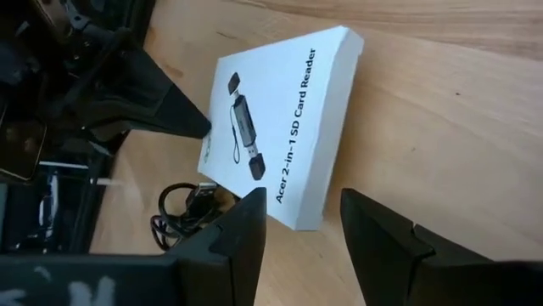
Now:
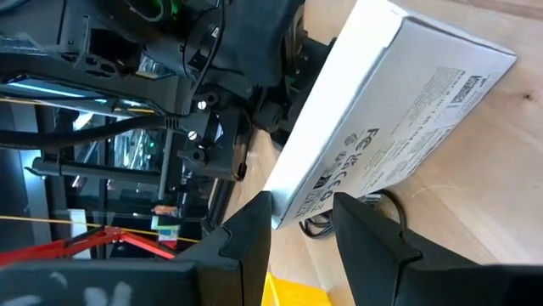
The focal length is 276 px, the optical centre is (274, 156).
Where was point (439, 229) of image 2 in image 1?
hidden
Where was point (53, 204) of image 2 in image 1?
out of view
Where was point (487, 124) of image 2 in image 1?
hidden
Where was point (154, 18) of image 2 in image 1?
moved
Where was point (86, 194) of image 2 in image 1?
out of view
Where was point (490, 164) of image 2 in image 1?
hidden
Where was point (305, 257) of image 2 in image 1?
hidden
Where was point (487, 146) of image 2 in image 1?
hidden
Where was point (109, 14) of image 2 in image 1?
moved
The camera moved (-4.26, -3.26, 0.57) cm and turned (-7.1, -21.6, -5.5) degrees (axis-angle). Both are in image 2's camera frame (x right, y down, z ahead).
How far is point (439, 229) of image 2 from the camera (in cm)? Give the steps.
In image 1: hidden, so can't triangulate
Depth by eye: about 15.0 cm
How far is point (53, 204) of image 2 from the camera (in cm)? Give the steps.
In image 1: out of view, so can't triangulate
Depth by eye: about 321.9 cm
